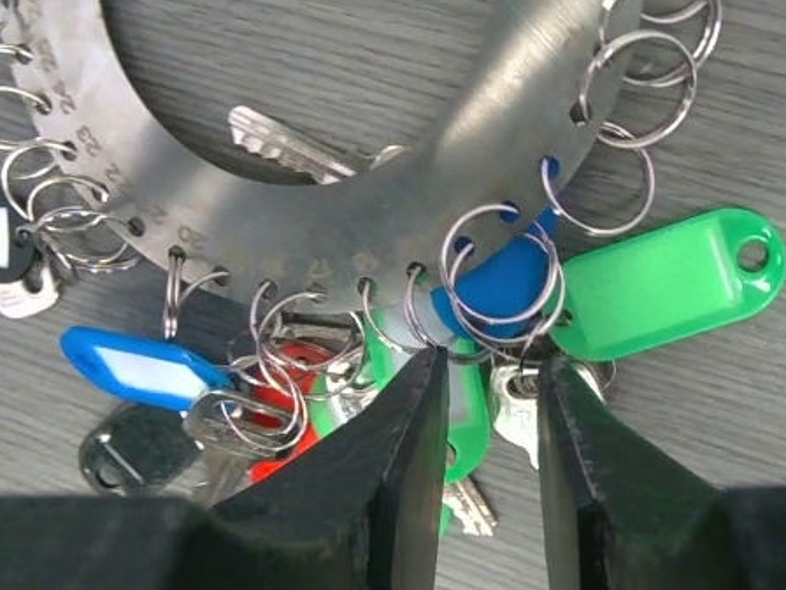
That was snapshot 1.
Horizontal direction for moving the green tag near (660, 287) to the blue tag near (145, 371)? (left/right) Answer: Left.
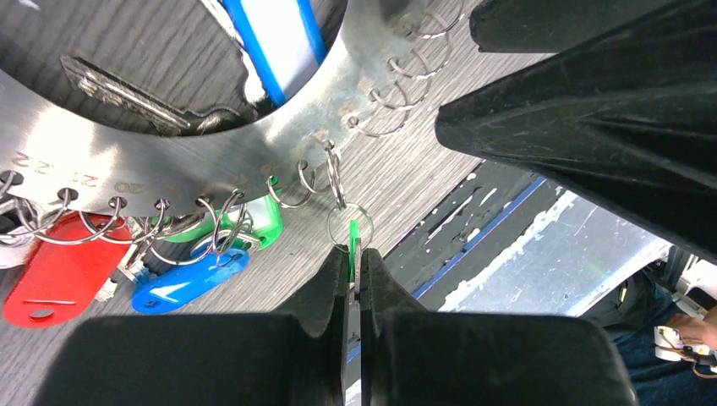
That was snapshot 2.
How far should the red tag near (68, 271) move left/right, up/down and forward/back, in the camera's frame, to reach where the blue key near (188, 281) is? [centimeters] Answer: Right: 2.7 cm; down: 0.8 cm; forward: 2.4 cm.
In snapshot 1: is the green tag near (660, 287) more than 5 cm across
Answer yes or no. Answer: No.
